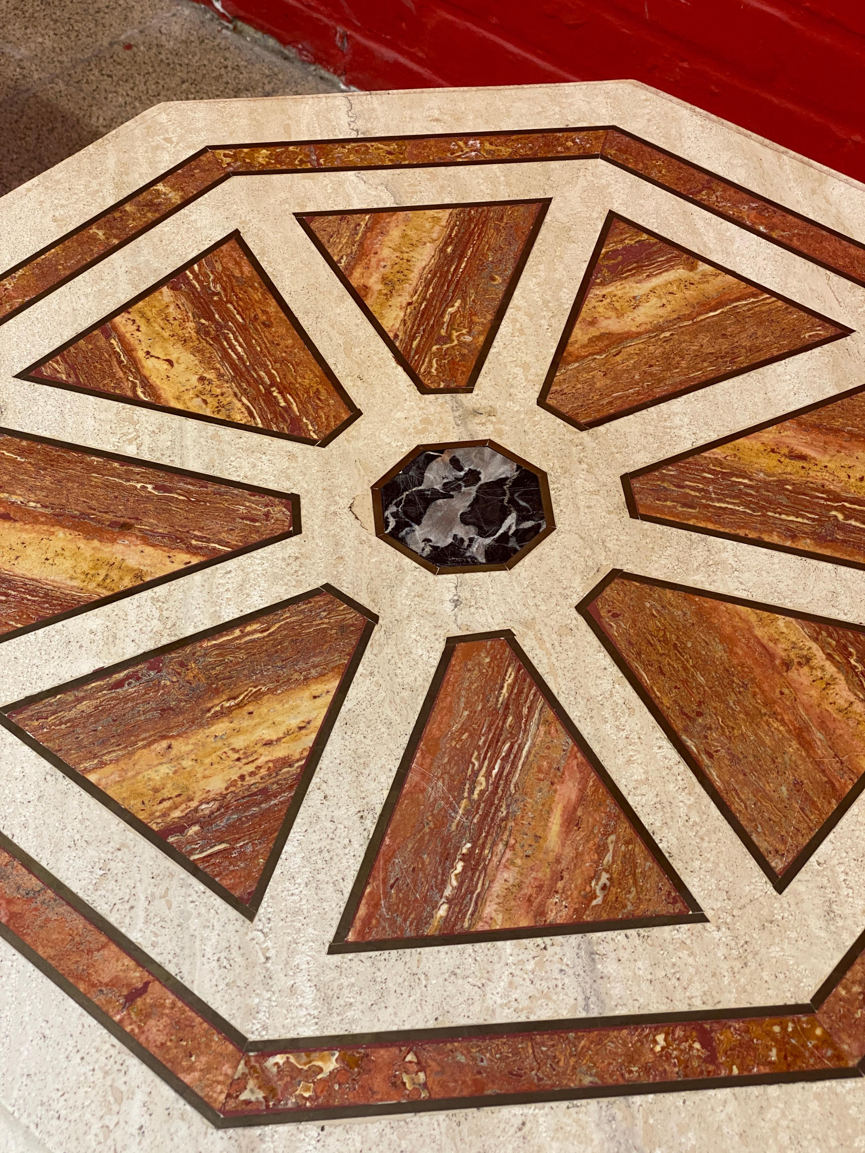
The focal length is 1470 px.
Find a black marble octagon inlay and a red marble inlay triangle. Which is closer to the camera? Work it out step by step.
Black marble octagon inlay: at (462, 508), depth ≈ 107.2 cm
Red marble inlay triangle: at (504, 821), depth ≈ 93.7 cm
Depths: 93.7 < 107.2
Closer: red marble inlay triangle
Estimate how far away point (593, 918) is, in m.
0.906
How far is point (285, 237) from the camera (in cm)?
121.3
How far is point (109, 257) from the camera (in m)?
1.194
